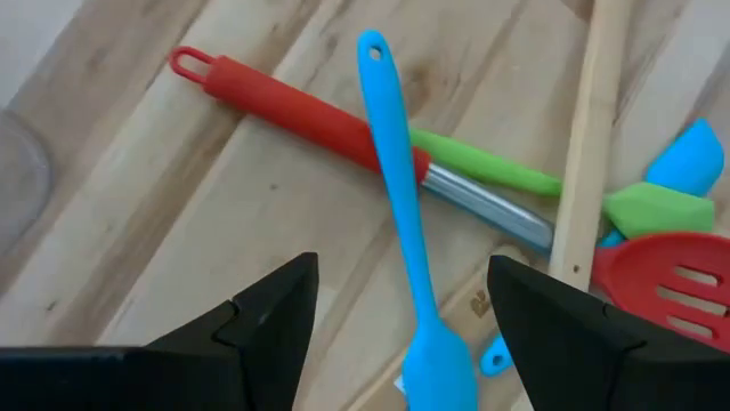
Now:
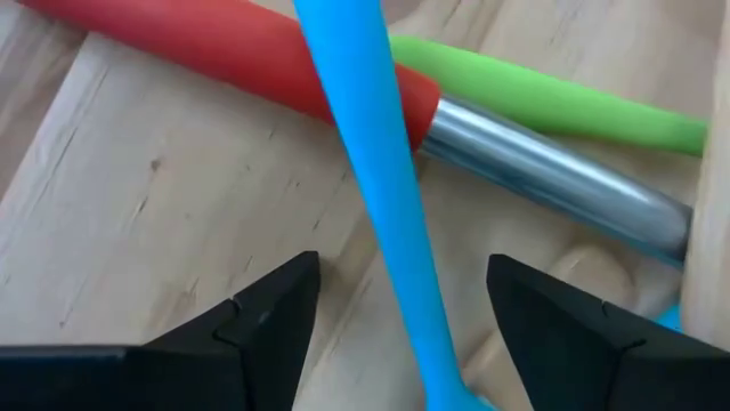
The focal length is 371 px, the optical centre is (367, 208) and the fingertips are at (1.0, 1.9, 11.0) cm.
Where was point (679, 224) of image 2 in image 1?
[549, 235]
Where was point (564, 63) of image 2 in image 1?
[495, 146]
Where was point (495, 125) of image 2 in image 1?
[458, 177]
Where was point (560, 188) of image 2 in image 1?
[491, 213]
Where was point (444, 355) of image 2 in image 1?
[429, 302]
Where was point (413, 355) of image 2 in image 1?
[412, 302]
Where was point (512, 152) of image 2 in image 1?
[467, 192]
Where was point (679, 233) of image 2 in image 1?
[549, 239]
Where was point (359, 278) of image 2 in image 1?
[380, 257]
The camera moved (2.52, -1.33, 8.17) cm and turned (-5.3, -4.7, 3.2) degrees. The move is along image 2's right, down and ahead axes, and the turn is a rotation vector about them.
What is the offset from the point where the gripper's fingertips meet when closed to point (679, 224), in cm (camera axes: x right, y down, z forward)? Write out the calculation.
In image 1: (549, 235)
Lens distortion: small
Without the rotation = (549, 235) rotated by (5.3, 4.7, -3.2) degrees = (589, 190)
Parallax in x = 589 - 679 = -90 px
Pixels from centre = 589 - 367 = 222 px
Depth = (focal length * move right - pixels from centre * move ahead) / parallax = (371 * 2.52 - 222 * 8.17) / (-90) = (934.92 - 1813.74) / (-90) = -878.82 / (-90) = 9.8 cm
Right of the camera = (x - centre x) * depth / focal length = (679 - 367) * 9.8 / 371 = 8.2 cm
Down from the camera = (y - centre y) * depth / focal length = (224 - 208) * 9.8 / 371 = 0.4 cm
Offset = (right, down, depth) - fingertips = (8.2, 0.4, 9.8) - (1.0, 1.9, 11.0) = (7.2, -1.5, -1.2) cm
If I closed now, would that point be between the fingertips? no
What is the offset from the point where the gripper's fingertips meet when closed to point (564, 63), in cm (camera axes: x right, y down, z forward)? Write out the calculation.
In image 1: (495, 146)
Lens distortion: small
Without the rotation = (495, 146) rotated by (5.3, 4.7, -3.2) degrees = (528, 99)
Parallax in x = 528 - 564 = -36 px
Pixels from centre = 528 - 367 = 161 px
Depth = (focal length * move right - pixels from centre * move ahead) / parallax = (371 * 2.52 - 161 * 8.17) / (-36) = (934.92 - 1315.37) / (-36) = -380.45 / (-36) = 10.6 cm
Right of the camera = (x - centre x) * depth / focal length = (564 - 367) * 10.6 / 371 = 5.6 cm
Down from the camera = (y - centre y) * depth / focal length = (63 - 208) * 10.6 / 371 = -4.1 cm
Offset = (right, down, depth) - fingertips = (5.6, -4.1, 10.6) - (1.0, 1.9, 11.0) = (4.6, -6.0, -0.4) cm
If I closed now, would that point be between the fingertips? no
